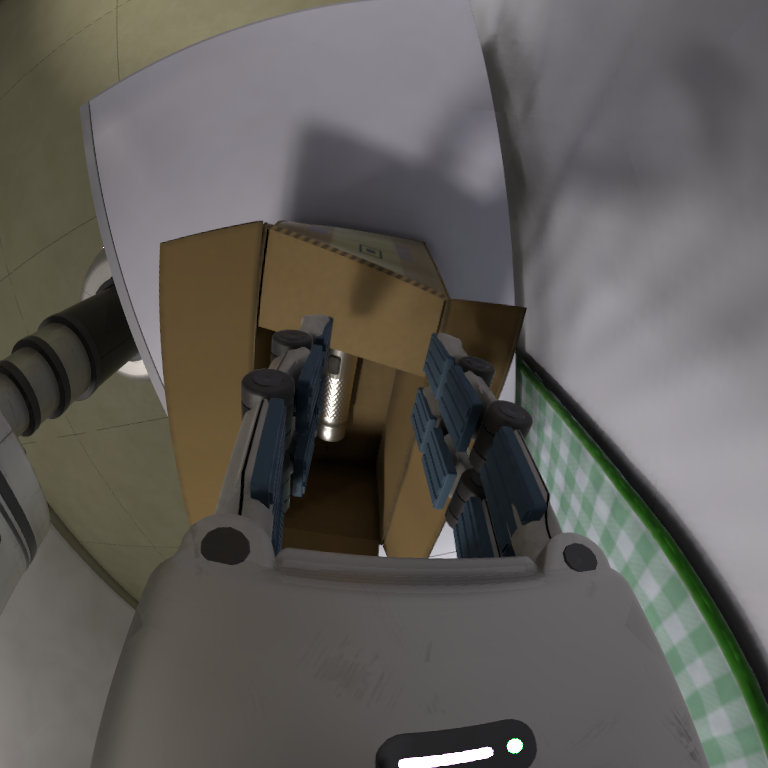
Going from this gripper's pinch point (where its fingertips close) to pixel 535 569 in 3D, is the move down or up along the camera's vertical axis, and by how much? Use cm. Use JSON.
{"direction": "down", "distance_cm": 3.0}

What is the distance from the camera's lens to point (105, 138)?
21.4cm

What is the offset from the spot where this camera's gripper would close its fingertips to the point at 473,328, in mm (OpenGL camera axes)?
(52, 34, -38)

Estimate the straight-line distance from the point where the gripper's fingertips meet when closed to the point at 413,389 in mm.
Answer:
118

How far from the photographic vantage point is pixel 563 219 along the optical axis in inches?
9.92

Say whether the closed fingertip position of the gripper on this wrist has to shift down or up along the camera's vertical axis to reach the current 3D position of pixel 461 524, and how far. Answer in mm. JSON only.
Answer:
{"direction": "down", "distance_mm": 42}

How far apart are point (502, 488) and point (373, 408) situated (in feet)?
0.943

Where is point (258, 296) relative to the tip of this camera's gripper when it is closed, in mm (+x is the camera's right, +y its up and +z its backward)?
(-70, 55, -48)

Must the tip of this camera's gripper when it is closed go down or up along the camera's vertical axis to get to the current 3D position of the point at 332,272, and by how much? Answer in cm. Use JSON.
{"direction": "up", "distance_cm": 6.7}

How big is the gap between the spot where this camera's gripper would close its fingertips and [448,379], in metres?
0.034

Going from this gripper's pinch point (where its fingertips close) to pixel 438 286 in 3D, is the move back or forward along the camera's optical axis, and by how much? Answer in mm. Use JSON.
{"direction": "forward", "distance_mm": 63}

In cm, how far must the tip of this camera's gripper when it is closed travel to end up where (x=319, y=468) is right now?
25.9

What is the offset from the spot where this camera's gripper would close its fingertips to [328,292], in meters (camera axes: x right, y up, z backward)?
(-0.029, 0.056, -0.051)

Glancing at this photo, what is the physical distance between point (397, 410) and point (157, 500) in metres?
1.648

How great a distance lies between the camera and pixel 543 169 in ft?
0.862

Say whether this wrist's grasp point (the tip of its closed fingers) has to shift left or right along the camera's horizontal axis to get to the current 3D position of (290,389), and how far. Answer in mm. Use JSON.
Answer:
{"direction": "left", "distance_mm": 21}

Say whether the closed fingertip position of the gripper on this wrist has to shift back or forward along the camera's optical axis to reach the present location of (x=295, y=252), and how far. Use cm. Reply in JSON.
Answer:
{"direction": "forward", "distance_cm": 3.8}

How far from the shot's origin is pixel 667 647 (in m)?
0.141

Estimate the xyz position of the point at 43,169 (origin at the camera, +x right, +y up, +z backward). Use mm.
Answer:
(-1243, 783, -698)

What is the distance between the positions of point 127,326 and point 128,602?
2.641m
